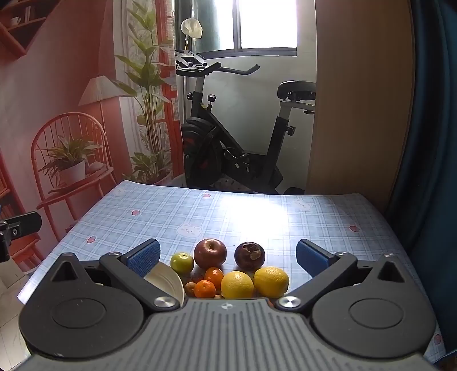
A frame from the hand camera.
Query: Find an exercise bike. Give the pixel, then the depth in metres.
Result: (227, 135), 1.245 metres
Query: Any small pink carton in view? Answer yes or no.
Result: no
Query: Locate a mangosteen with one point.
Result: (249, 255)
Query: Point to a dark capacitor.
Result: I can't spot any dark capacitor.
